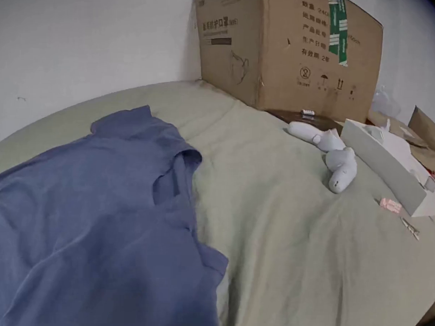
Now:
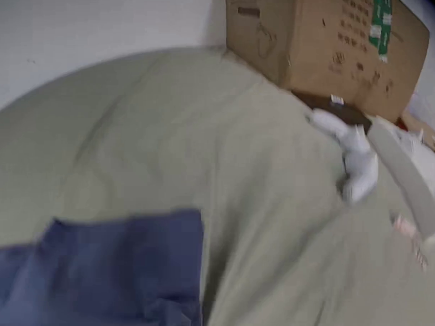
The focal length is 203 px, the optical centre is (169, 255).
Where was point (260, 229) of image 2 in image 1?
[268, 223]
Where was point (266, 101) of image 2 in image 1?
[247, 120]
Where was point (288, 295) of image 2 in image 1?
[308, 276]
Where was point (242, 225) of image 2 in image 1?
[251, 222]
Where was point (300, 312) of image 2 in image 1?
[322, 289]
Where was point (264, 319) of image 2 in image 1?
[292, 301]
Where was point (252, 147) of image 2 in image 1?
[243, 158]
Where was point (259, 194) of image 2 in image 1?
[260, 195]
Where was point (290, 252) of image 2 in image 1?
[299, 239]
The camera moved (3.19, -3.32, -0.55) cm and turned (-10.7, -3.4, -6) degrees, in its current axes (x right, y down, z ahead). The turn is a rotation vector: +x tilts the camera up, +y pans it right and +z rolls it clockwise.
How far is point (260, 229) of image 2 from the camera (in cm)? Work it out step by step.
Match in image 1: (268, 223)
Lens distortion: too large to triangulate
Estimated depth ~ 19.6 cm
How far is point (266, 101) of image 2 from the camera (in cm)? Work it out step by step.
Match in image 1: (247, 120)
Lens distortion: too large to triangulate
Estimated depth ~ 29.9 cm
